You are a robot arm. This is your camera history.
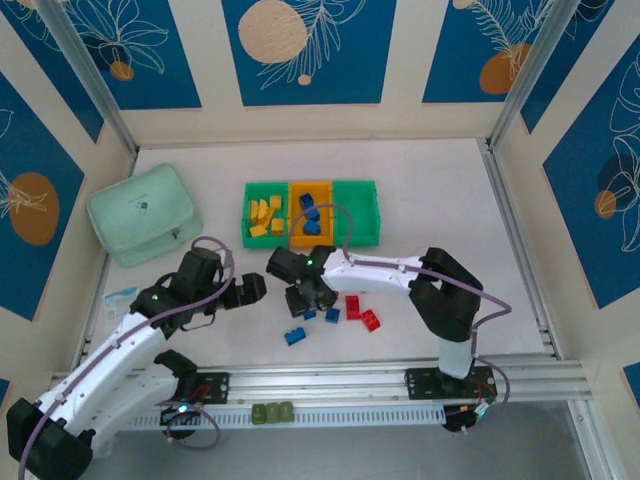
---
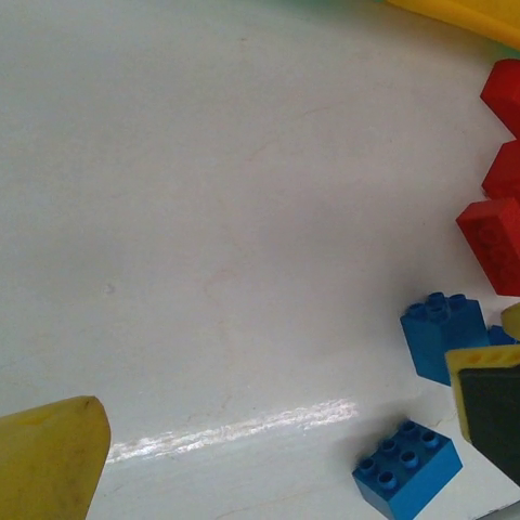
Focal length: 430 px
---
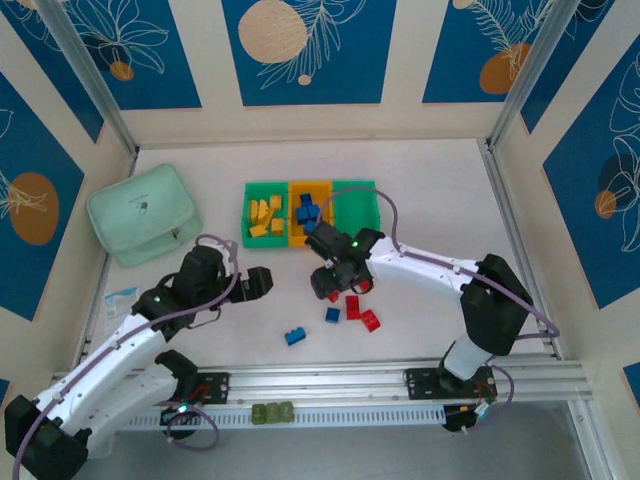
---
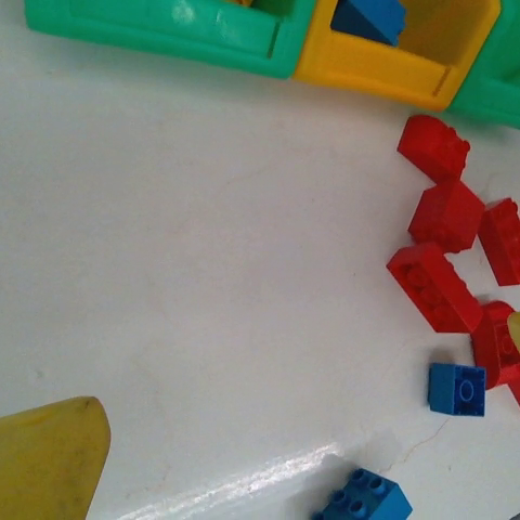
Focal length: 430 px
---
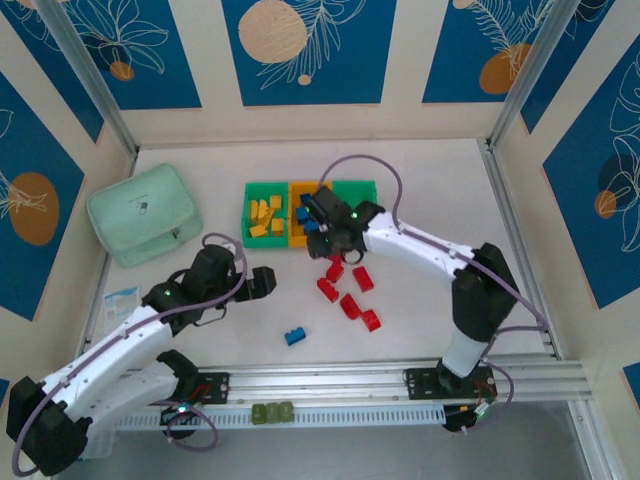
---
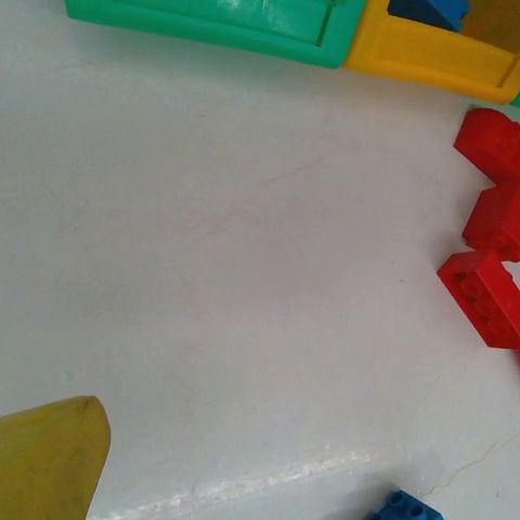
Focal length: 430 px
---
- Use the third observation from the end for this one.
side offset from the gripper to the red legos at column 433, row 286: 7.3 cm right.
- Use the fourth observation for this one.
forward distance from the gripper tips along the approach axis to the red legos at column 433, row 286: 16.4 cm.
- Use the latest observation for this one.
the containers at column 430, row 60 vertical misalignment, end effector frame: 7.0 cm up.
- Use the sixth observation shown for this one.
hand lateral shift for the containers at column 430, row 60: 6.0 cm right.
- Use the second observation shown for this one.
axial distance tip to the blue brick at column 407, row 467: 8.0 cm.
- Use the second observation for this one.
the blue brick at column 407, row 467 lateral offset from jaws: 4.6 cm right.
